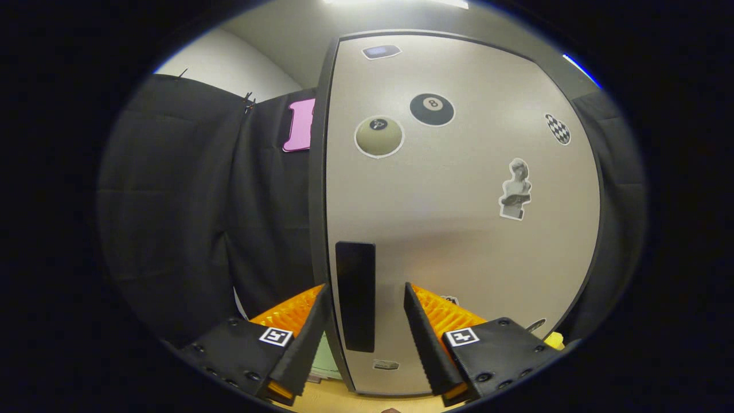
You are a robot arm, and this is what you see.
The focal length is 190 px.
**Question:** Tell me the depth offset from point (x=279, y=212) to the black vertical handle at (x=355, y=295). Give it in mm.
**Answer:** around -481 mm

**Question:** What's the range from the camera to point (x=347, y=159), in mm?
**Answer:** around 160 mm

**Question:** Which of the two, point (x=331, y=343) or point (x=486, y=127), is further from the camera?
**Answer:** point (x=331, y=343)

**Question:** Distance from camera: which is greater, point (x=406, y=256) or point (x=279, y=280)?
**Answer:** point (x=279, y=280)

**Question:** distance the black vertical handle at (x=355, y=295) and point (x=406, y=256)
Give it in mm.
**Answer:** around 65 mm

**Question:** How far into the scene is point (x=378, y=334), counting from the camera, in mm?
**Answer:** around 157 mm

